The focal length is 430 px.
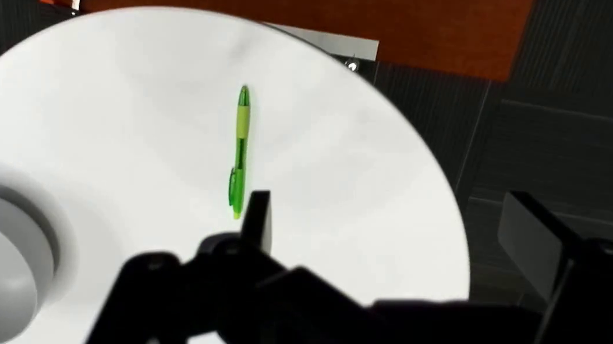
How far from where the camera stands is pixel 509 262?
1.436 meters

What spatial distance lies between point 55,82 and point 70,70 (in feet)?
0.070

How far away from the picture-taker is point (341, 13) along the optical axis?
1134 mm

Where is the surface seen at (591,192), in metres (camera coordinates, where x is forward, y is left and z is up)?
(1.313, -0.869, -0.061)

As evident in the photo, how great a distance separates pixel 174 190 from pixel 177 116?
8.0 centimetres

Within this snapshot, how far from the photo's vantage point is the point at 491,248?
1.413m

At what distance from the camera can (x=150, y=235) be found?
18.15 inches

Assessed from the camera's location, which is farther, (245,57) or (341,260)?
(341,260)

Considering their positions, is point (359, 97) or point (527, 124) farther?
point (527, 124)

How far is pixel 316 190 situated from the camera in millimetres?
427

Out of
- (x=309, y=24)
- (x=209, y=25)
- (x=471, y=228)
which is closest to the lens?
(x=209, y=25)

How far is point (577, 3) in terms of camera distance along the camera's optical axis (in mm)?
1100

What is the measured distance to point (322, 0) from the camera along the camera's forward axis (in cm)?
112.4

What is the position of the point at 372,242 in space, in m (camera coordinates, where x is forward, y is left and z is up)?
(0.443, -0.068, -0.073)

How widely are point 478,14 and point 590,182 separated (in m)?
0.633

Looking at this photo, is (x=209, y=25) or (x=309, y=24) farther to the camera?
(x=309, y=24)

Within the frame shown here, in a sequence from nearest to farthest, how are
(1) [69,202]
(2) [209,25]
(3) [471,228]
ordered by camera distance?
(2) [209,25] → (1) [69,202] → (3) [471,228]

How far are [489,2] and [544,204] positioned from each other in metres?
0.648

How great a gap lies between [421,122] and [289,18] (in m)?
0.480

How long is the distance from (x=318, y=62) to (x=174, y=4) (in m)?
0.935

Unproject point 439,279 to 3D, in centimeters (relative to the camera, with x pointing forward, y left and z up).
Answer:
(45.0, -13.9, -11.2)

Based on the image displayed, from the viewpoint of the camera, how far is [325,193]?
0.427m

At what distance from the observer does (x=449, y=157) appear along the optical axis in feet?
4.207
